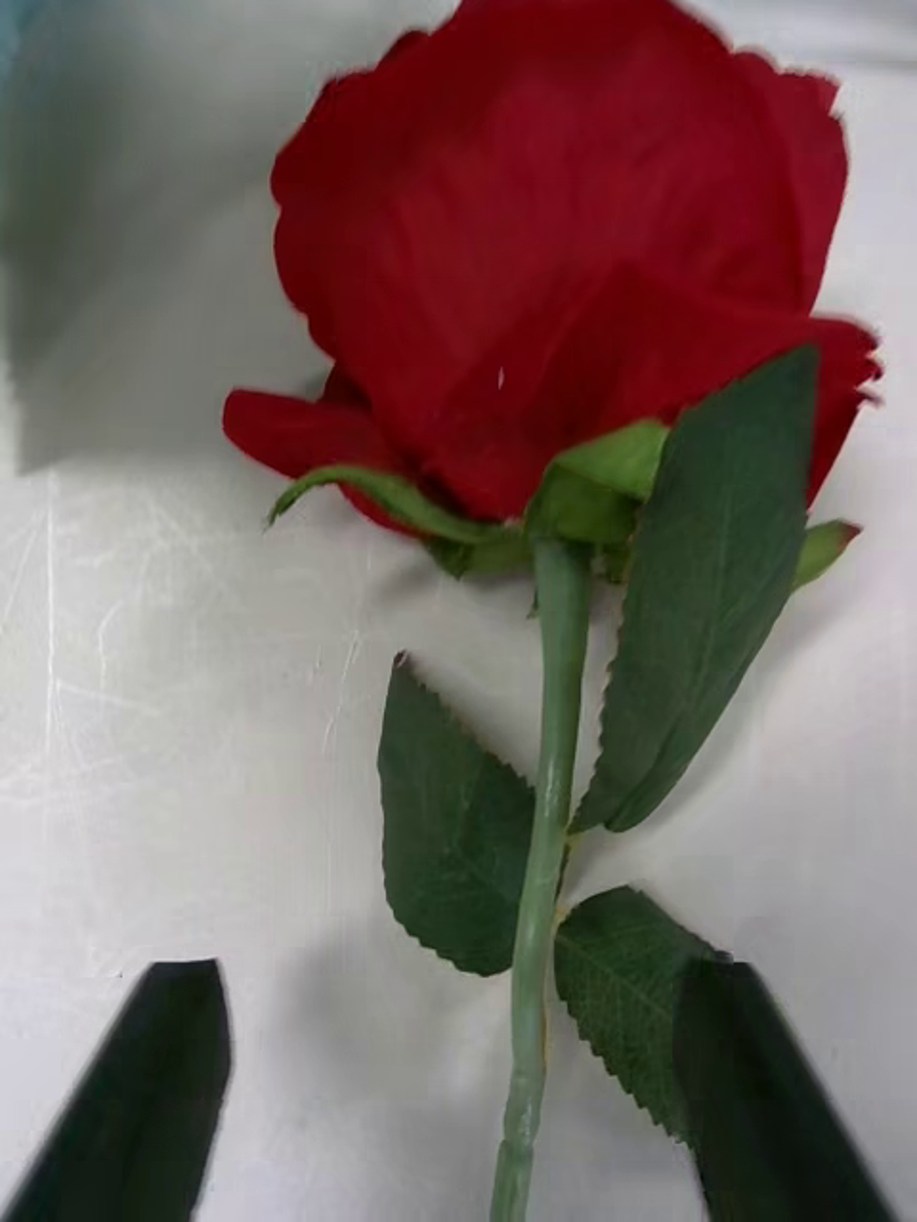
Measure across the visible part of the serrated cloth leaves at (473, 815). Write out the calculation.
True size ~ 2.5 cm
Opposite edges: (383, 815), (532, 815)
Size in the image = 532 - 383 = 149 px
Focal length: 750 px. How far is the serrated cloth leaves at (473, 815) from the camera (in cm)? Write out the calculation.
Depth = focal length * true size / size in the image = 750 * 2.5 / 149 = 12.6 cm
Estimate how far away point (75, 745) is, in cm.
13.1
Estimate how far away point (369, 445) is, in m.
0.11
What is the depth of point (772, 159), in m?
0.08
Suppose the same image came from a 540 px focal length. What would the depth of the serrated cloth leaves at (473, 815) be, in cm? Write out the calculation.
Depth = focal length * true size / size in the image = 540 * 2.5 / 149 = 9.1 cm
